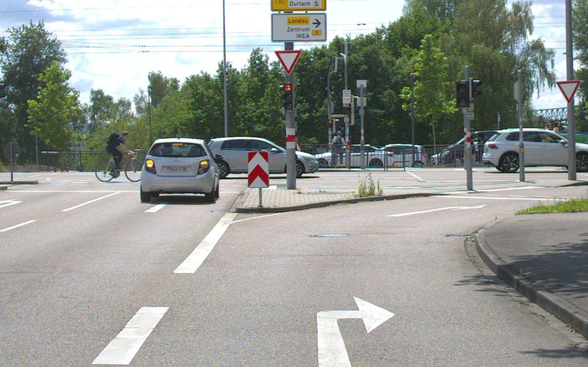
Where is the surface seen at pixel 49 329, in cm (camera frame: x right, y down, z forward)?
(-194, 115, 1068)

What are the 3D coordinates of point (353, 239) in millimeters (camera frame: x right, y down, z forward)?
(871, 817, 19748)

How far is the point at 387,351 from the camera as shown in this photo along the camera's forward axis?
9.55 meters

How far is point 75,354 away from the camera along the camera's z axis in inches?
367

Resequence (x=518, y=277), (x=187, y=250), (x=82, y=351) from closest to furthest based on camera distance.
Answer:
(x=82, y=351), (x=518, y=277), (x=187, y=250)

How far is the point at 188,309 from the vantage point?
11.8 m

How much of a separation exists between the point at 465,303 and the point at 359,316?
4.65 ft

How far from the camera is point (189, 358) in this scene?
9172 millimetres

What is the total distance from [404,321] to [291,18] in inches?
1158

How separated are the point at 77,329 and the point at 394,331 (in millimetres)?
2490

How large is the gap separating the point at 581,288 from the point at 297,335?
3390mm

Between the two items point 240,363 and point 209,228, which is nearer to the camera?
point 240,363

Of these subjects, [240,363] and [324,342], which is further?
[324,342]

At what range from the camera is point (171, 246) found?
740 inches

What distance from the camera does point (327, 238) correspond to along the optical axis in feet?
66.0

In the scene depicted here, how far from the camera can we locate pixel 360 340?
32.9ft

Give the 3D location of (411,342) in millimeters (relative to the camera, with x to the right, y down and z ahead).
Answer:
(875, 1177, 10044)

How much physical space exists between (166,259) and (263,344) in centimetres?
704

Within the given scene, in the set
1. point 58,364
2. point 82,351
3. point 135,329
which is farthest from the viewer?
point 135,329

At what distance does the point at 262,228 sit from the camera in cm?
2256

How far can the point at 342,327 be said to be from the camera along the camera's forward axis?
1077 centimetres

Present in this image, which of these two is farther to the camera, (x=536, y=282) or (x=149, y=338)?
(x=536, y=282)

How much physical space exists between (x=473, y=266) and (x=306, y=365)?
7.10 meters
